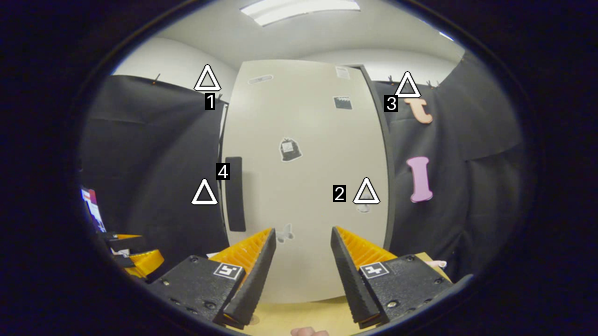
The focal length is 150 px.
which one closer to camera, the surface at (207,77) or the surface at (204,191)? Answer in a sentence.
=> In the comparison between the surface at (207,77) and the surface at (204,191), the closer to the camera is the surface at (204,191).
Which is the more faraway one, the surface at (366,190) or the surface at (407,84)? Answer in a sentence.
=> When the surface at (366,190) and the surface at (407,84) are compared by camera distance, the farther is the surface at (407,84).
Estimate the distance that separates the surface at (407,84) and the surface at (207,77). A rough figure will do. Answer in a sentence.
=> A straight line from the surface at (407,84) to the surface at (207,77) would be 1923mm long.
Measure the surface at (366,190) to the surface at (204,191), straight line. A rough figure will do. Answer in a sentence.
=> The distance separating the surface at (366,190) and the surface at (204,191) is roughly 892mm.
